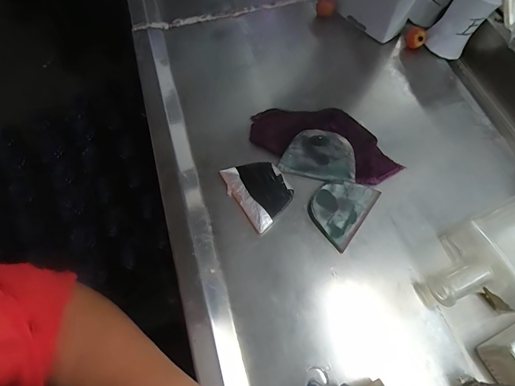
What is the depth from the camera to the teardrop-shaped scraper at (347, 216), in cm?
36.8
